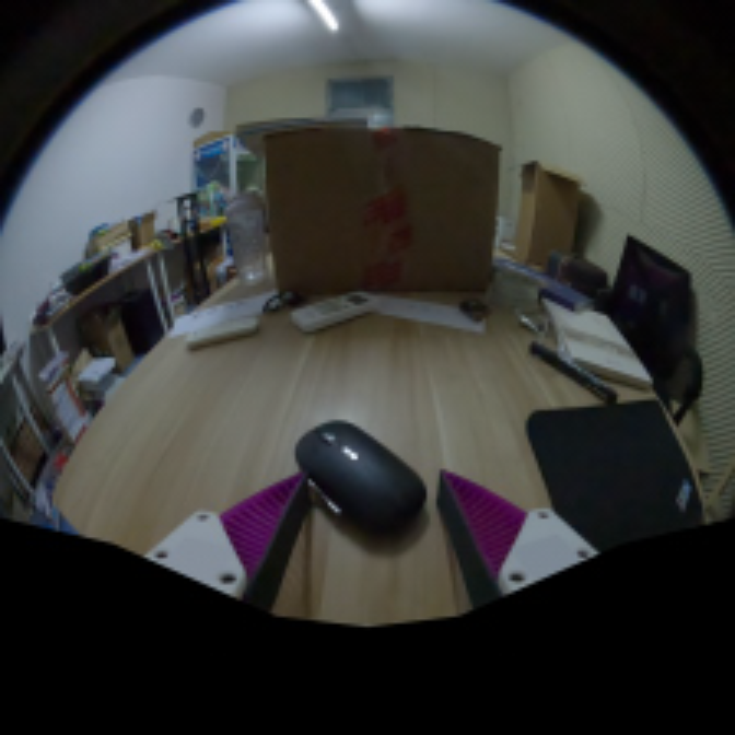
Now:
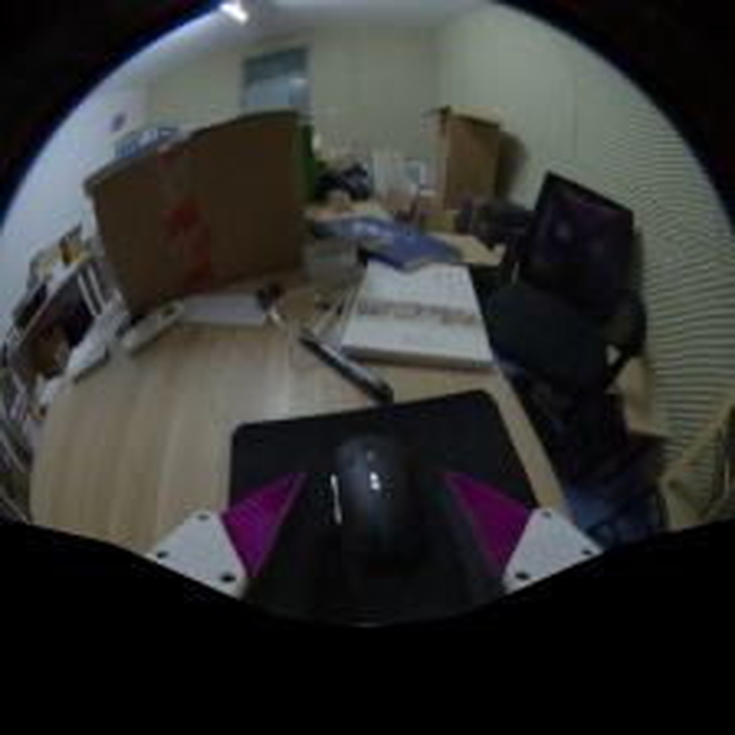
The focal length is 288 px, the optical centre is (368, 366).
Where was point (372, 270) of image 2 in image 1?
[549, 306]
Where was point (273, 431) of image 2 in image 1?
[561, 418]
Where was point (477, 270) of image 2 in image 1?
hidden
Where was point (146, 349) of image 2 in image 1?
[332, 330]
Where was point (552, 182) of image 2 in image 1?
[631, 244]
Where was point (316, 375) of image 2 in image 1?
[559, 380]
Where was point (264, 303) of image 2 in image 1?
[473, 315]
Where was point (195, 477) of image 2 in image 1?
[497, 465]
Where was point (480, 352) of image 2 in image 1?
[644, 376]
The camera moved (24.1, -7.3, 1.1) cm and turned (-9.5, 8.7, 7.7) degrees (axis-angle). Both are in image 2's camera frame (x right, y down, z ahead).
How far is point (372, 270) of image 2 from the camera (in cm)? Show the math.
Match in image 1: (549, 306)
Lens distortion: too large to triangulate
Depth by eye ≈ 45.3 cm
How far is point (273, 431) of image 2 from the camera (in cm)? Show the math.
Match in image 1: (561, 418)
Lens distortion: too large to triangulate
Depth by eye ≈ 25.0 cm
